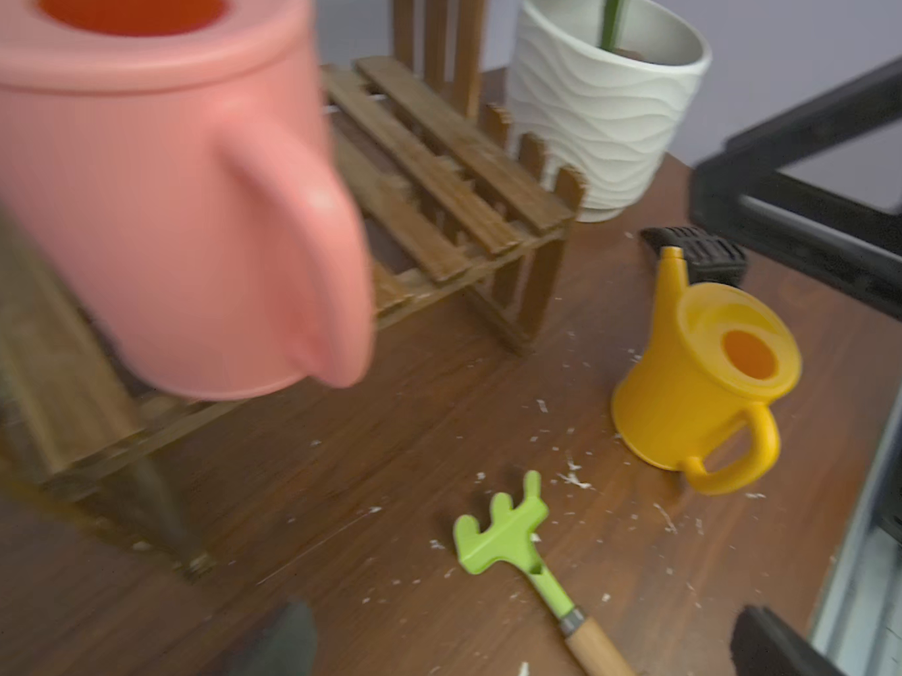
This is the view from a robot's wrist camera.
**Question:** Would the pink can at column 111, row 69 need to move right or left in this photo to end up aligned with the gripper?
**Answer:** right

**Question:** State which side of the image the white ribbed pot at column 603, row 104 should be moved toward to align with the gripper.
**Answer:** left

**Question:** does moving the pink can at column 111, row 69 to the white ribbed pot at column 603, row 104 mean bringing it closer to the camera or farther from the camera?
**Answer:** farther

